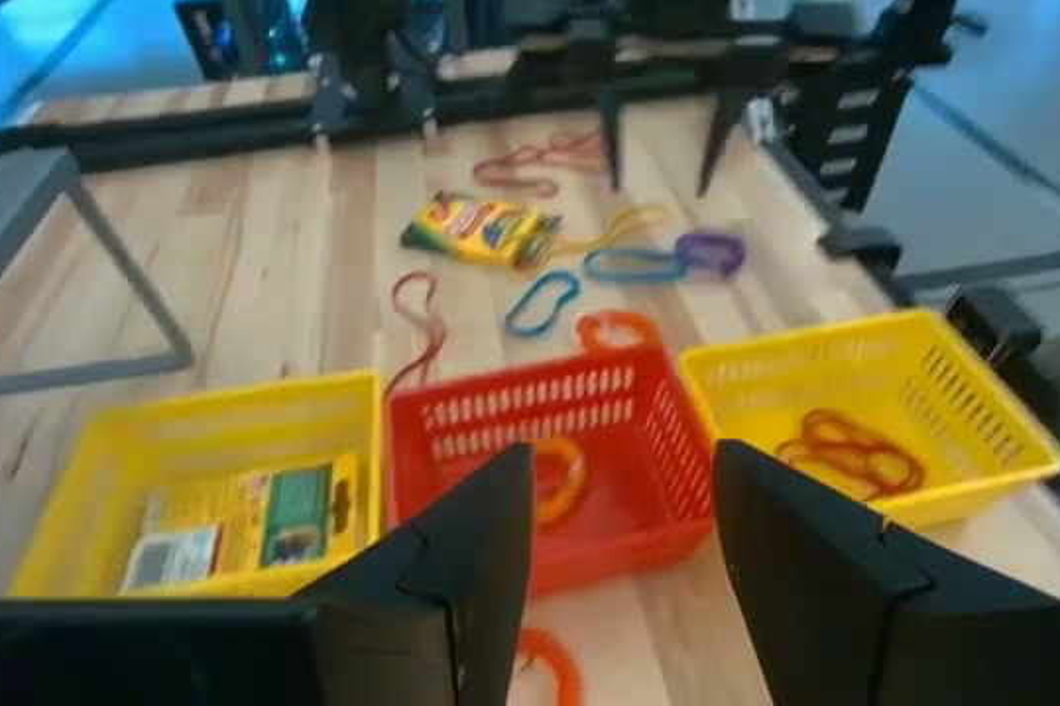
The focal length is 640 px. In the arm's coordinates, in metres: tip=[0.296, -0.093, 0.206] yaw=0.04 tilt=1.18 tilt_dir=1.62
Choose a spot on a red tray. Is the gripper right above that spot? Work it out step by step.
Red tray: at (604, 400)
Going straight down, the gripper lands: below the picture
Gap right in the picture: about 0.000 m
Gap up in the picture: about 0.186 m
Picture right, in the arm's axes = (cos(yaw), sin(yaw)) = (cos(0.04), sin(0.04)) = (0.999, 0.040)
Picture up, in the arm's axes = (-sin(yaw), cos(yaw)) = (-0.040, 0.999)
Move = gap right * picture right + gap up * picture up = 0.000 * (0.999, 0.040) + 0.186 * (-0.040, 0.999) = (-0.007, 0.186) m
Target = tip + move = (0.296, -0.093) + (-0.007, 0.186) = (0.289, 0.093) m
Distance to move = sqrt((-0.007)^2 + 0.186^2) = 0.186 m
Lined up (within 0.02 m)? 0.186 >= 0.02, so no
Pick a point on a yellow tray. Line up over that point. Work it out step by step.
Yellow tray: at (889, 368)
Going straight down, the gripper lands: below the picture
Gap right in the picture: about 0.170 m
Gap up in the picture: about 0.207 m
Picture right, in the arm's axes = (cos(yaw), sin(yaw)) = (cos(0.04), sin(0.04)) = (0.999, 0.040)
Picture up, in the arm's axes = (-sin(yaw), cos(yaw)) = (-0.040, 0.999)
Move = gap right * picture right + gap up * picture up = 0.170 * (0.999, 0.040) + 0.207 * (-0.040, 0.999) = (0.162, 0.214) m
Target = tip + move = (0.296, -0.093) + (0.162, 0.214) = (0.458, 0.121) m
Distance to move = sqrt(0.162^2 + 0.214^2) = 0.268 m
Lined up to begin with (within 0.02 m)? 0.268 >= 0.02, so no
